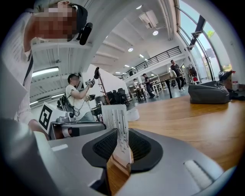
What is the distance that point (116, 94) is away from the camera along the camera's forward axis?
10.659 ft

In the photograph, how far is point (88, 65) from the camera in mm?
2032

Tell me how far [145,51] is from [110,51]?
3.547 m

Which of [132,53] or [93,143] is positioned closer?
[93,143]

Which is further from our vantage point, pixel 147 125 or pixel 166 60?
pixel 166 60

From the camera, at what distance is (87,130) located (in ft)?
0.358

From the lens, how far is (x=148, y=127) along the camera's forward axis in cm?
27.2

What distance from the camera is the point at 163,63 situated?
4.084 metres

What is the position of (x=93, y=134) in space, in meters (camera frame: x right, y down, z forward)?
(-0.042, 0.051, 0.070)

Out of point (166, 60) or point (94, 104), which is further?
point (166, 60)

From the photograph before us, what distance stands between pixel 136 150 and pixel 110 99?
3147mm

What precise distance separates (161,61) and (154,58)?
2.633 ft

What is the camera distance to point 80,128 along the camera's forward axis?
10.3cm

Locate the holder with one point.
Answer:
[115, 162]

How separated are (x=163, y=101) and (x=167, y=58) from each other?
5915 mm

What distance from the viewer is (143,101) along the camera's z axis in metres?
3.116

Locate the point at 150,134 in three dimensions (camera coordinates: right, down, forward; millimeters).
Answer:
(38, 49, 68)

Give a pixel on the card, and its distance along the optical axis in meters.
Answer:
[117, 122], 0.104 meters

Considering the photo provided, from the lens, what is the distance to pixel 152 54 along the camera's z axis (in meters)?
4.597
